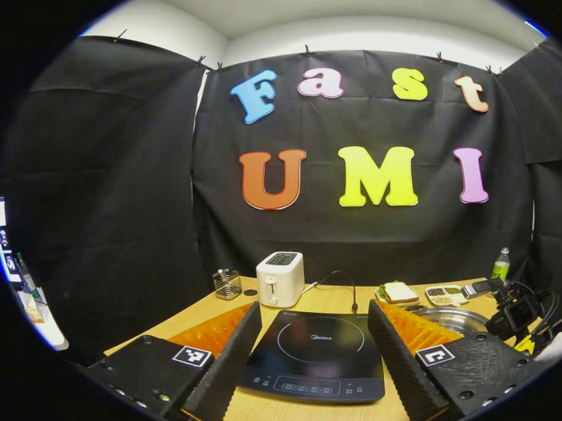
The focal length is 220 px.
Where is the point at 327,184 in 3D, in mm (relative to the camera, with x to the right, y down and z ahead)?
(197, -130, 894)

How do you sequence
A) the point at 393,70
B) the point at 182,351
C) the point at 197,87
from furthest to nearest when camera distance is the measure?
the point at 197,87 > the point at 393,70 > the point at 182,351

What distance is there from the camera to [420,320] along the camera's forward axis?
0.302ft

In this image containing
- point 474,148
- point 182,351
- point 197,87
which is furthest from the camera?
point 197,87

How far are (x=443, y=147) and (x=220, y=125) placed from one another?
1096 mm

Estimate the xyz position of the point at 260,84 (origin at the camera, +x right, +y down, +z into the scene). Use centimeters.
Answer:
(-14.6, -77.5, 97.9)

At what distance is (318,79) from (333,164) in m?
0.55

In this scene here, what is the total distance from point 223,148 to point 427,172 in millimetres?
968

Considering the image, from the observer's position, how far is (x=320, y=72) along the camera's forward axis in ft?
2.94

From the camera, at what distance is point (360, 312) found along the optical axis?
55.9 cm

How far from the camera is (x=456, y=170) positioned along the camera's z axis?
694mm

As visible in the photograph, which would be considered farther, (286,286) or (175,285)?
(175,285)

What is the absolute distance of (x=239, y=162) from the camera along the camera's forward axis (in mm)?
987

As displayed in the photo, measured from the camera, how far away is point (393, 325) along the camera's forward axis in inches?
3.66

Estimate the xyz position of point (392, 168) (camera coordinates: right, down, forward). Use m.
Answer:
(0.473, -0.210, 0.815)

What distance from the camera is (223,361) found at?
70mm

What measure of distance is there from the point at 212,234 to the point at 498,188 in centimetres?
142.0

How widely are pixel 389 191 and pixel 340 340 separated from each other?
2.303 ft

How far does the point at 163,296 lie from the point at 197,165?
72.7cm

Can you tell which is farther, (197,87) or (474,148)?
(197,87)

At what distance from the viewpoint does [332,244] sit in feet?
2.88

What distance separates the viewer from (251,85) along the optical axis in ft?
3.23

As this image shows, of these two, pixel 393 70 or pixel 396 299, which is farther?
pixel 393 70
